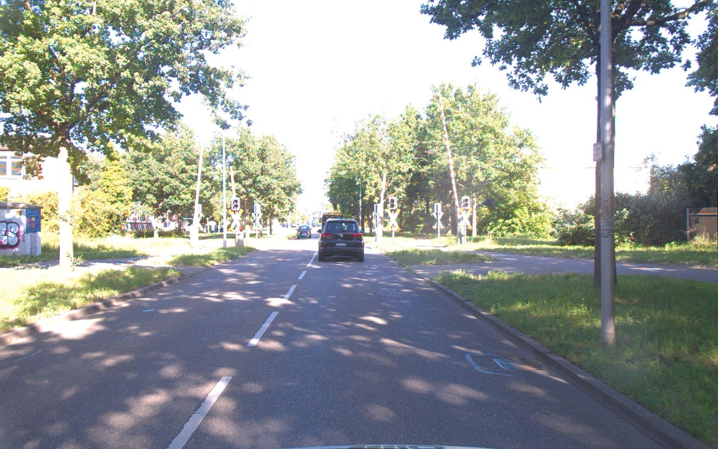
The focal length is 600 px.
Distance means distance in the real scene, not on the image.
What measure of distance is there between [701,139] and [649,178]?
21.9 ft

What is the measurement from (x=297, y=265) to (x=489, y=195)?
138 ft

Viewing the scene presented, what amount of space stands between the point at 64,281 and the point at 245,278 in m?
4.71

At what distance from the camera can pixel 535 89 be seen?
12063mm

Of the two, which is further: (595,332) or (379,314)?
(379,314)

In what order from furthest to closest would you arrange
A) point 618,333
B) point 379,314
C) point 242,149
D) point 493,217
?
point 493,217 > point 242,149 > point 379,314 > point 618,333

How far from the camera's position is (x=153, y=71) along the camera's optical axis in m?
15.6

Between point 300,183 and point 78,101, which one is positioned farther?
point 300,183

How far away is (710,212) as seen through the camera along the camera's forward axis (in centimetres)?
2501

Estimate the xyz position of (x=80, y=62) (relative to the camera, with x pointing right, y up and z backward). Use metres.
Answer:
(-6.32, 3.36, -13.44)

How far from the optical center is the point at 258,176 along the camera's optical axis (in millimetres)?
53358

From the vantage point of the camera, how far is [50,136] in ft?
64.3

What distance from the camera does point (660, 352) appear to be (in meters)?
6.65

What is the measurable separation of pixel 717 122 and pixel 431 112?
3547cm

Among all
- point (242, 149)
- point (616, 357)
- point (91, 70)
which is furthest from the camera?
point (242, 149)

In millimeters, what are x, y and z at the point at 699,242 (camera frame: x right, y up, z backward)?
(14221, -870, -25647)

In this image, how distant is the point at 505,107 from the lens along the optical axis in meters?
50.9

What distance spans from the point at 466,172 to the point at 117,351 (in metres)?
42.9

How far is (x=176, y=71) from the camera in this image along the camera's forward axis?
15667 mm

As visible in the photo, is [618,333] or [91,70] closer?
[618,333]

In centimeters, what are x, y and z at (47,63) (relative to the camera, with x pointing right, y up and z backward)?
(-771, 364, -1468)

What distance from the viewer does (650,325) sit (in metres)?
7.84

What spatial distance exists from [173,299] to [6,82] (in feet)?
24.3
